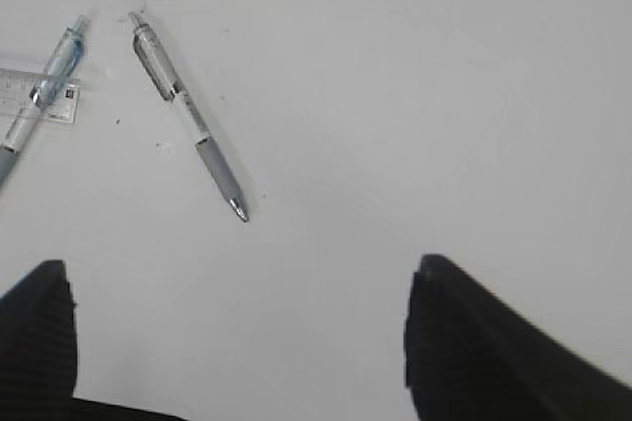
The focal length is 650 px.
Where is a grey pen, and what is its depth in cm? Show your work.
Position in the image: (150, 50)
Edge pixels: (130, 15), (245, 222)
Size in the image = sqrt((245 - 130)^2 + (222 - 15)^2) = 237 px
Actual size ≈ 15.1 cm
Depth = focal length * actual size / size in the image = 650 * 15.1 / 237 = 41.4 cm
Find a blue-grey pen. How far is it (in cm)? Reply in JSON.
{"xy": [67, 56], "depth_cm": 41.5}
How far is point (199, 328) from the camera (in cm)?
39.6
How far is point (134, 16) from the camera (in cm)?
41.9
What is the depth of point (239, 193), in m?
0.40
